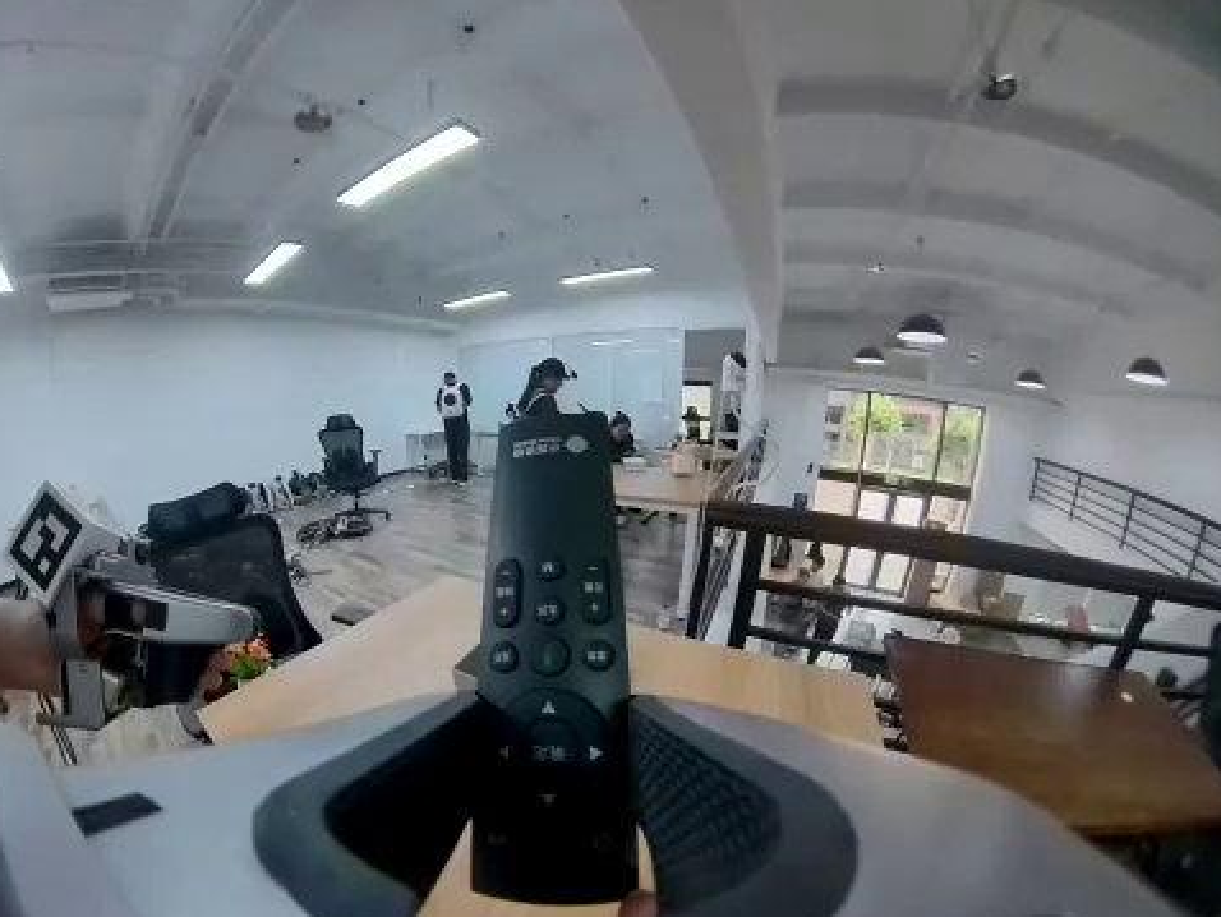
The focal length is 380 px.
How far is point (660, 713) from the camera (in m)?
0.087
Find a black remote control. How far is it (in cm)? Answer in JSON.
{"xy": [553, 831], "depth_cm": 8.5}
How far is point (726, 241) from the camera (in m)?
3.855
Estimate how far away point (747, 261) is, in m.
1.916
